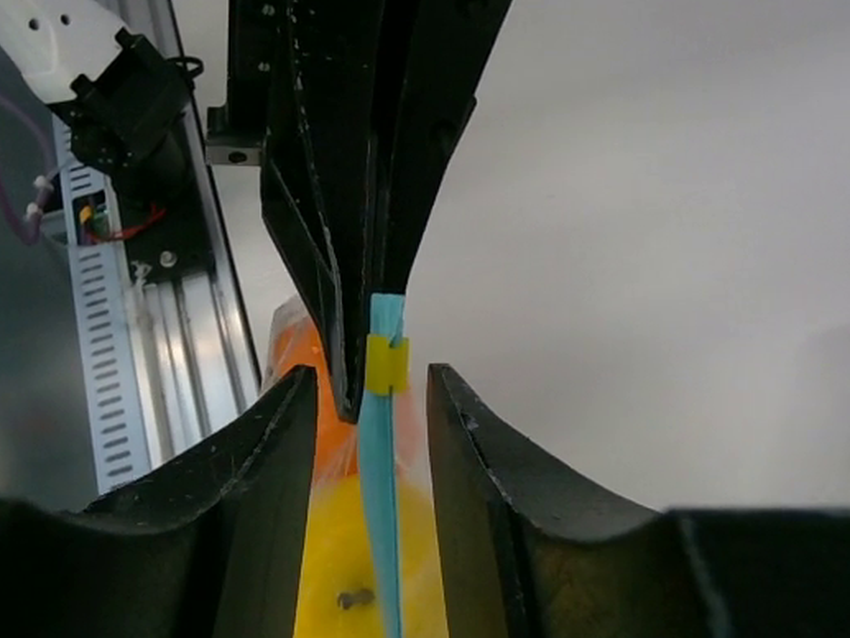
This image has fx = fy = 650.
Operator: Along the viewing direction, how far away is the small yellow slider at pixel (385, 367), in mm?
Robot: ~168 millimeters
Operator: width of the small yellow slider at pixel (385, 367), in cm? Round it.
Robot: ~1 centimeter
